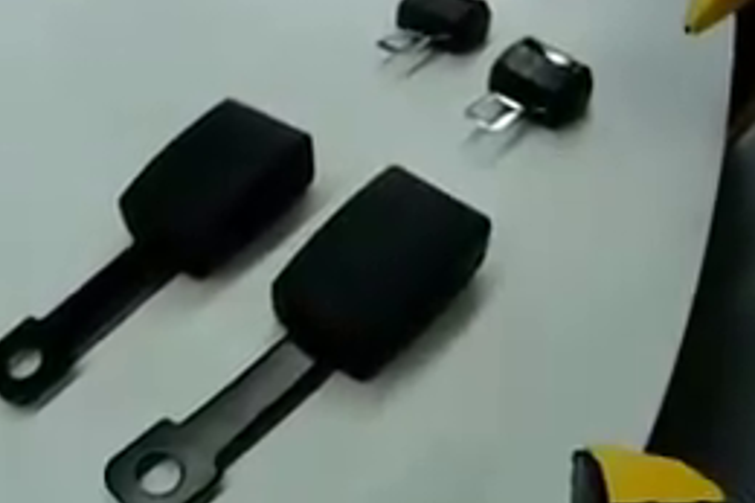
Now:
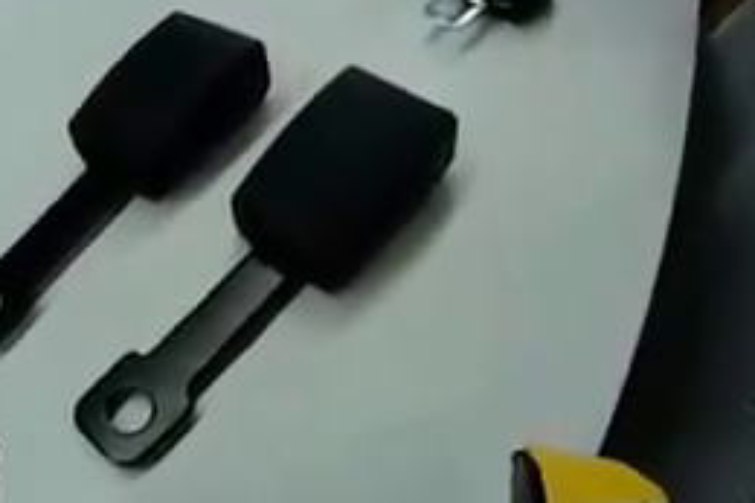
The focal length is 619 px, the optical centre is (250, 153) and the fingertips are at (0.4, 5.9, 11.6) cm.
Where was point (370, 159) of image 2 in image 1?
[406, 256]
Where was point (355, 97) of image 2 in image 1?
[396, 195]
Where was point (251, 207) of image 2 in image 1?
[290, 293]
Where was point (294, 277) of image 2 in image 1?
[325, 363]
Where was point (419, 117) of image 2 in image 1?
[455, 219]
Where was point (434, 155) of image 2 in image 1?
[466, 256]
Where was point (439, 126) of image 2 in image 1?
[474, 228]
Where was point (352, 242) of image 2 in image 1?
[385, 333]
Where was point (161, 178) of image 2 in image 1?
[205, 258]
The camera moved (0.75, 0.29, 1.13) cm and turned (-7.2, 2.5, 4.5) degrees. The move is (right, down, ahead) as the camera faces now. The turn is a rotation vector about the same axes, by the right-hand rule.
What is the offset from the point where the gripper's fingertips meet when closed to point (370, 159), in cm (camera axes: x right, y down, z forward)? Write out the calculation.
Same point in image 1: (406, 256)
Lens distortion: too large to triangulate
Estimated depth ≈ 20.1 cm
Right of the camera = (x − centre x) × depth ÷ focal length = (370 − 250) × 20.1 ÷ 619 = 3.9 cm
Down from the camera = (y − centre y) × depth ÷ focal length = (159 − 153) × 20.1 ÷ 619 = 0.2 cm
Offset = (right, down, depth) − fingertips = (3.9, 0.2, 20.1) − (0.4, 5.9, 11.6) = (3.5, -5.7, 8.5) cm
Is that point where the fingertips would close? no
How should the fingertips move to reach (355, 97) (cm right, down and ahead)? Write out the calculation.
Same point in image 1: (396, 195)
Lens distortion: too large to triangulate
Estimated depth ≈ 22.0 cm
Right of the camera = (x − centre x) × depth ÷ focal length = (355 − 250) × 22.0 ÷ 619 = 3.7 cm
Down from the camera = (y − centre y) × depth ÷ focal length = (97 − 153) × 22.0 ÷ 619 = -2.0 cm
Offset = (right, down, depth) − fingertips = (3.7, -2.0, 22.0) − (0.4, 5.9, 11.6) = (3.3, -7.9, 10.4) cm
Is that point where the fingertips would close? no
